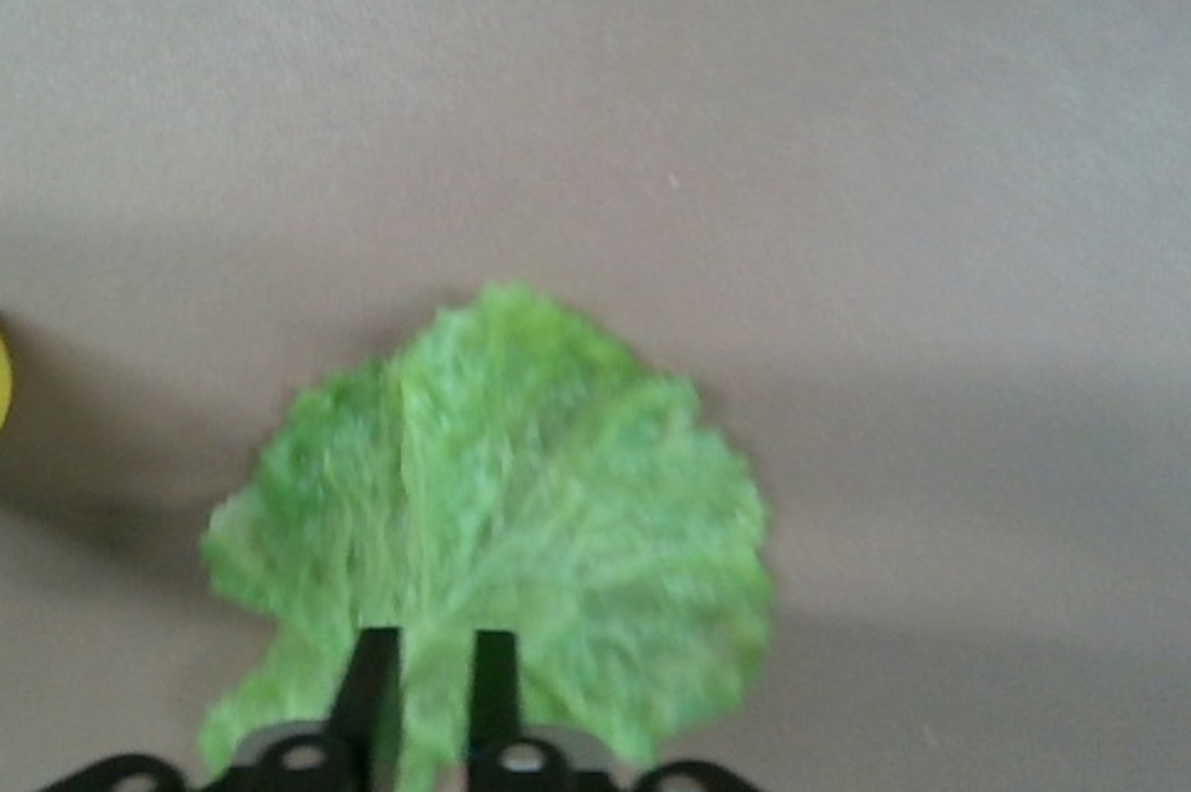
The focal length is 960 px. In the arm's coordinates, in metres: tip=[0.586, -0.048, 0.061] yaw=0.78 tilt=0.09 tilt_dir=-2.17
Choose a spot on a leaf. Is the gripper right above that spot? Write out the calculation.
Leaf: at (505, 475)
Spot straight below the gripper: (460, 623)
Error right in the image ≈ 0.008 m
Error up in the image ≈ 0.027 m
Image right, in the arm's axes = (cos(yaw), sin(yaw)) = (cos(0.78), sin(0.78)) = (0.711, 0.703)
Image up, in the arm's axes = (-sin(yaw), cos(yaw)) = (-0.703, 0.711)
Move = error right · image right + error up · image up = 0.008 · (0.711, 0.703) + 0.027 · (-0.703, 0.711) = (-0.013, 0.025) m
New position = tip + move = (0.586, -0.048) + (-0.013, 0.025) = (0.573, -0.023) m
Distance to move = √((-0.013)² + 0.025²) = 0.028 m
Lined up (within 0.02 m)? 0.028 ≥ 0.02, so no
